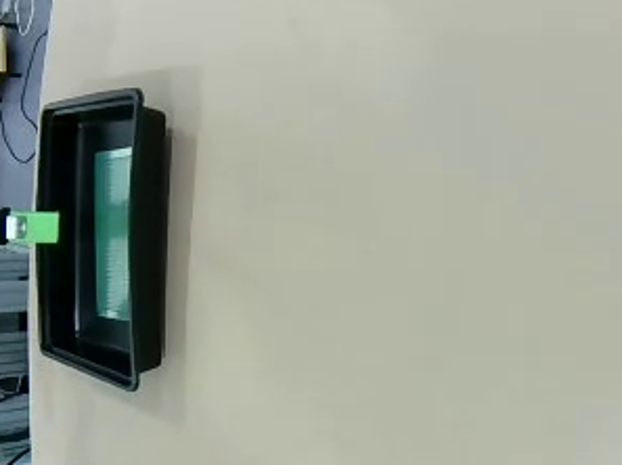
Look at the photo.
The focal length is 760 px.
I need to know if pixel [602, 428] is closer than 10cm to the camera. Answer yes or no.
no
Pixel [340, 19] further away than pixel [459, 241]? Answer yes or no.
yes
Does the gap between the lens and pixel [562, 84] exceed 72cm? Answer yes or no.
no
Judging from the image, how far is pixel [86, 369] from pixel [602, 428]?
37.0cm
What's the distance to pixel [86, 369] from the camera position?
51.6cm
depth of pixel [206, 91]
45.8cm
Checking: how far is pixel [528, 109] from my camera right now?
30.1cm
